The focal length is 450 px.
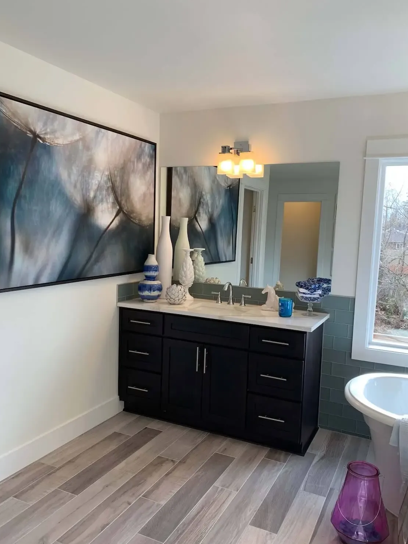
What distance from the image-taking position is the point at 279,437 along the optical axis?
2.95 meters

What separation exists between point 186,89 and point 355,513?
269 cm

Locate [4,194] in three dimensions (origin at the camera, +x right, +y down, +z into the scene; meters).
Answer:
(-1.06, -0.41, 2.43)

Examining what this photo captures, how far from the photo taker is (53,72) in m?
2.74

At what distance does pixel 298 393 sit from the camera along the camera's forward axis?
2.87 meters

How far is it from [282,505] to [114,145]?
2.52 meters

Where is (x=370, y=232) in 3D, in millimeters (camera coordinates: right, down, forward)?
(1140, -267, 3096)

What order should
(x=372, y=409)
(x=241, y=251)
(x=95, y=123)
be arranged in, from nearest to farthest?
(x=372, y=409) → (x=95, y=123) → (x=241, y=251)

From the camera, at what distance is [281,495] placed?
251 centimetres

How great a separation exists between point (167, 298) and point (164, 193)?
94 cm

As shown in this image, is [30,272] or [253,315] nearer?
[30,272]

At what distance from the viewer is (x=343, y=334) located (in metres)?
3.21

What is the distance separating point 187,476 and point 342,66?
2.52 meters

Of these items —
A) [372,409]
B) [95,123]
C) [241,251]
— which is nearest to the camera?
[372,409]

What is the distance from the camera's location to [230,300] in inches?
139

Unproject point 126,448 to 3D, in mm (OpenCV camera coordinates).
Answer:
(-515, 1167, 2990)

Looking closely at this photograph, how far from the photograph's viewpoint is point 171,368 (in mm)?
3302

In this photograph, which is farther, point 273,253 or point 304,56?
point 273,253

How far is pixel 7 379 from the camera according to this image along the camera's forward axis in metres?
2.61

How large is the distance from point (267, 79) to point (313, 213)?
975mm

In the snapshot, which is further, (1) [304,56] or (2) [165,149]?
(2) [165,149]

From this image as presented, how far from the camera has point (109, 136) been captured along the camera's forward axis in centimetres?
315

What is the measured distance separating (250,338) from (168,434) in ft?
3.04
